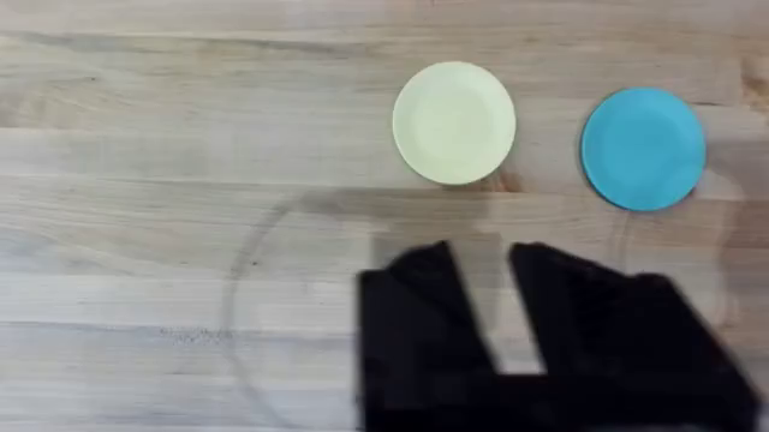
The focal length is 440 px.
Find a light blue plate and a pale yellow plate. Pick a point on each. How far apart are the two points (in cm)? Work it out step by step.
Light blue plate: at (642, 133), depth ≈ 41.1 cm
Pale yellow plate: at (454, 109), depth ≈ 41.6 cm
Gap across the image ≈ 17.7 cm
Depth gap = 41.6 - 41.1 = 0.5 cm
Total distance = sqrt(gap across the image^2 + depth gap^2) = sqrt(17.7^2 + 0.5^2) = 17.7 cm
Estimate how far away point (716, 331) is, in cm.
41.2
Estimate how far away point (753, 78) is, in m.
0.416
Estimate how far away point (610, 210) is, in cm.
41.4
